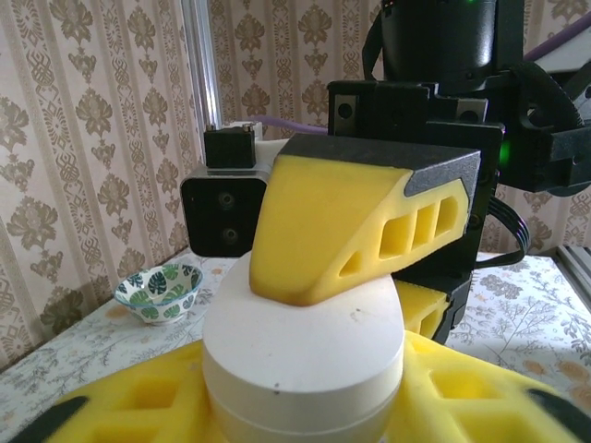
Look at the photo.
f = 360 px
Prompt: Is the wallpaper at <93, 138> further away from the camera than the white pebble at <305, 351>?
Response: Yes

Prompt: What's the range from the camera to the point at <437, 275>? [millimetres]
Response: 139 millimeters

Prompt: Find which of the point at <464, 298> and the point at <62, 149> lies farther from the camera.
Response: The point at <62, 149>

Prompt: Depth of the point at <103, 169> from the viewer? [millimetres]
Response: 587 millimeters

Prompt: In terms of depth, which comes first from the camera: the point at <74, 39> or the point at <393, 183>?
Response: The point at <393, 183>

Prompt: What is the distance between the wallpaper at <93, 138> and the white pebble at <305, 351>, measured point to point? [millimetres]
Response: 620 millimeters

